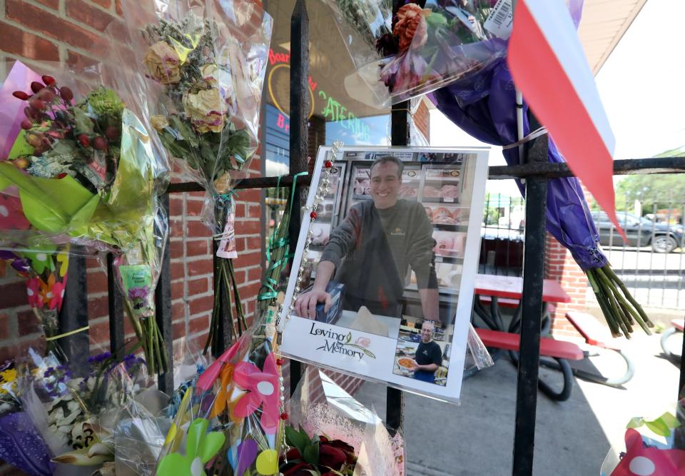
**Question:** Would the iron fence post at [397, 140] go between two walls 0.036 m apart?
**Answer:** Yes

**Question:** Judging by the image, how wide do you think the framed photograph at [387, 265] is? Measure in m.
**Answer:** It measures about 0.204 m.

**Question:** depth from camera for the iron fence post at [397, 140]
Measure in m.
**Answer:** The camera is 0.557 m from the iron fence post at [397, 140].

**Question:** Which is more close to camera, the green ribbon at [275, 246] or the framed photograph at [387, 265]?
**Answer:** Pretty sure it's the framed photograph.

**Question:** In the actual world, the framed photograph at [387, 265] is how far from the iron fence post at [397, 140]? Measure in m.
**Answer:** About 0.167 m, straight-line.

